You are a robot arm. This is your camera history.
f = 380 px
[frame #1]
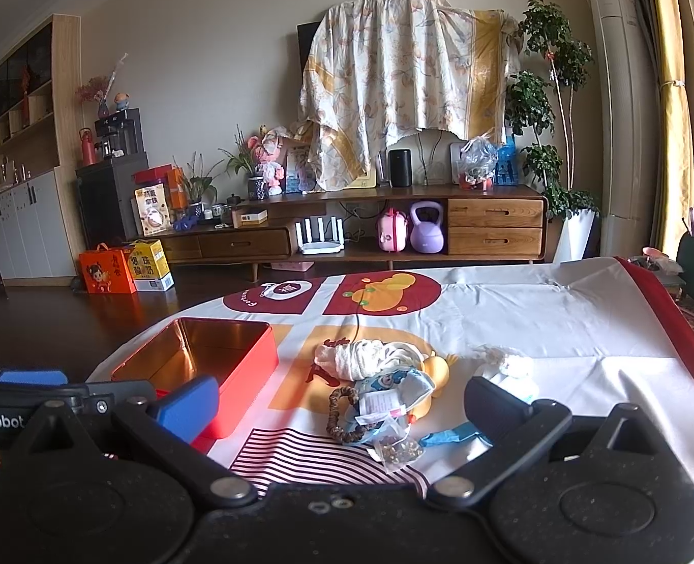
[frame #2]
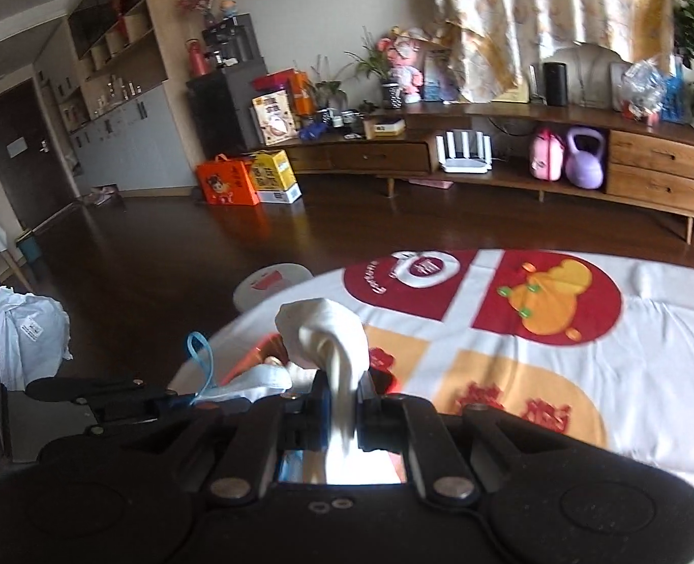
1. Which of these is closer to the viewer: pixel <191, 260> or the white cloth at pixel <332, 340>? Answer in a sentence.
Pixel <191, 260> and the white cloth at pixel <332, 340> differ in depth, and the closer of them is the white cloth at pixel <332, 340>.
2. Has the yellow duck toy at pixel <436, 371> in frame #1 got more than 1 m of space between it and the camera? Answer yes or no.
No
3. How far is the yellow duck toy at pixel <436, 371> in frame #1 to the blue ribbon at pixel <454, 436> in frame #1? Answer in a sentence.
In the real scene, the yellow duck toy at pixel <436, 371> in frame #1 and the blue ribbon at pixel <454, 436> in frame #1 are separated by 0.10 m, point to point.
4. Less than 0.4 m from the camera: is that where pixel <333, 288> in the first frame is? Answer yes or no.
No
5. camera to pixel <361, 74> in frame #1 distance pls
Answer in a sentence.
The depth of pixel <361, 74> in frame #1 is 1.86 m.
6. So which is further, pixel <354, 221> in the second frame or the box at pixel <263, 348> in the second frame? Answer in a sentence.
Comparing pixel <354, 221> in the second frame with the box at pixel <263, 348> in the second frame, the object at greater depth is pixel <354, 221> in the second frame.
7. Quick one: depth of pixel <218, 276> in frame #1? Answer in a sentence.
The camera is separated from pixel <218, 276> in frame #1 by 2.37 m.
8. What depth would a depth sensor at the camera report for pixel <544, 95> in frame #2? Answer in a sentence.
The camera sees pixel <544, 95> in frame #2 at a depth of 1.49 m.
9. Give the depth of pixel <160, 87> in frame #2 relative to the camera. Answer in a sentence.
The distance from the camera to pixel <160, 87> in frame #2 comes out to 2.34 m.
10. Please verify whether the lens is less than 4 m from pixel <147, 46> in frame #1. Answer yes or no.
Yes
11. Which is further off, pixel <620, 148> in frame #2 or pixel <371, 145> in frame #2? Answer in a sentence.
When pixel <620, 148> in frame #2 and pixel <371, 145> in frame #2 are compared by camera distance, the farther is pixel <371, 145> in frame #2.
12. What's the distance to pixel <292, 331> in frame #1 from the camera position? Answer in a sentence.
The z-distance from the camera to pixel <292, 331> in frame #1 is 0.64 m.
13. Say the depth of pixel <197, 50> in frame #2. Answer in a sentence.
In camera coordinates, pixel <197, 50> in frame #2 has a depth of 2.10 m.
